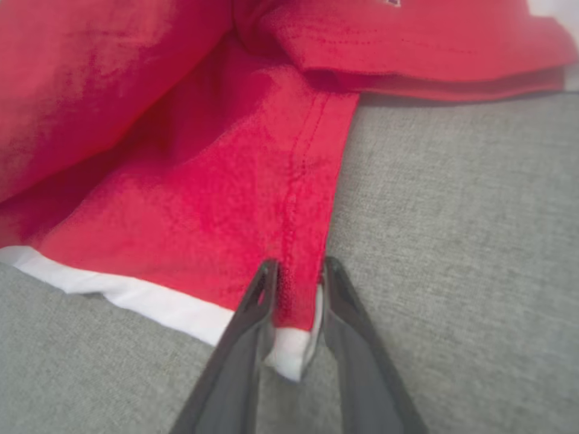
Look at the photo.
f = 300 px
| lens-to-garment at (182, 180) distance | 0.122 m |
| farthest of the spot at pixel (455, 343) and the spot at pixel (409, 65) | the spot at pixel (409, 65) |
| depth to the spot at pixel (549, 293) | 0.074 m |
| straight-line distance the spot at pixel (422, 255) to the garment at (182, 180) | 0.094 m |
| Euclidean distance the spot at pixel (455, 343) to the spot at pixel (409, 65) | 0.090 m |
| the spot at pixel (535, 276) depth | 0.076 m |
